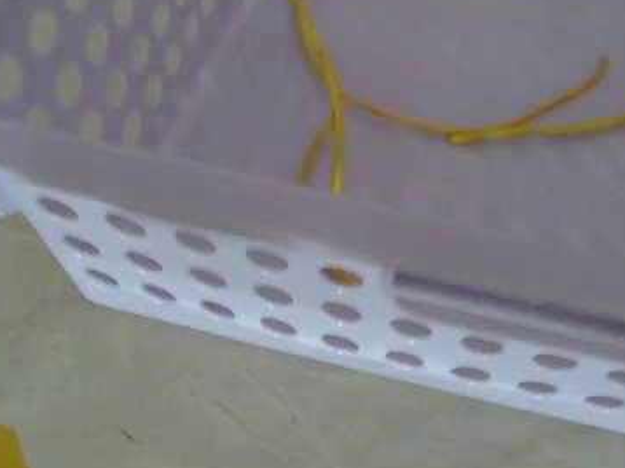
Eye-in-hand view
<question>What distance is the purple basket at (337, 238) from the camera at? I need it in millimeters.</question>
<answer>102</answer>
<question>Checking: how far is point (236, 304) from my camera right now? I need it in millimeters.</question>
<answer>156</answer>
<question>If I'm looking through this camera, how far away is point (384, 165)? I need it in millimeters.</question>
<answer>211</answer>
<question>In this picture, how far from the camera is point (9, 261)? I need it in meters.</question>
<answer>0.198</answer>
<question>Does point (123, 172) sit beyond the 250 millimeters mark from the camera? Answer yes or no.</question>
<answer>No.</answer>
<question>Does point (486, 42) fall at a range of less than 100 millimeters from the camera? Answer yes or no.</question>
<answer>No.</answer>
